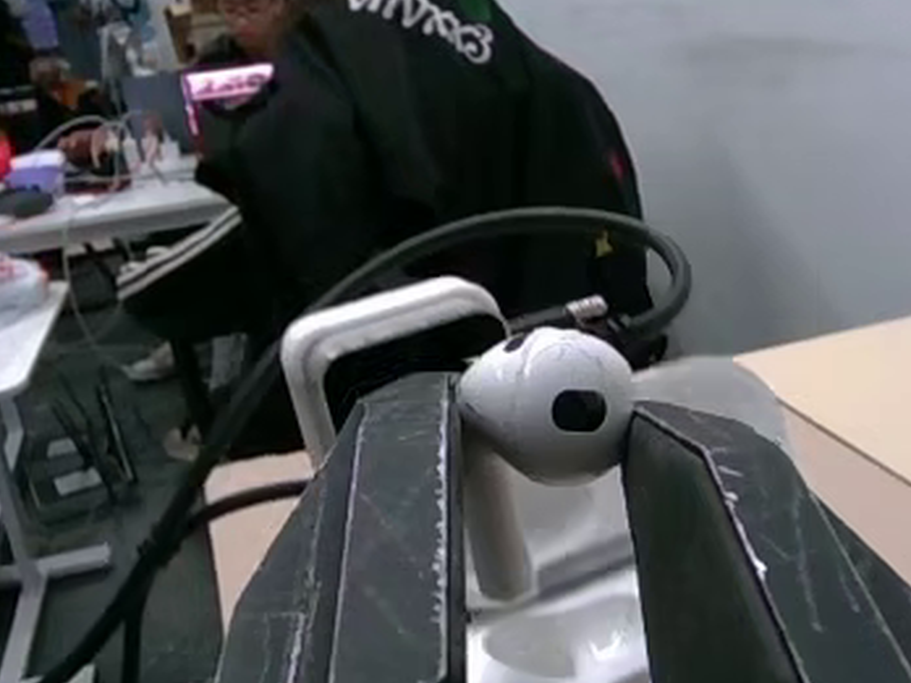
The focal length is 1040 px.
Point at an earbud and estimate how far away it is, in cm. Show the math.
Pixel: (548, 393)
Endpoints: (545, 328), (545, 482)
Size in pixels = 482 − 328 = 154 px
True size ≈ 1.5 cm
Distance = focal length × true size / size in pixels = 1040 × 1.5 / 154 = 10.1 cm
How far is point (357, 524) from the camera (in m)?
0.069
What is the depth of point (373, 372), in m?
0.210
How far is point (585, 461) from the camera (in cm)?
10.0
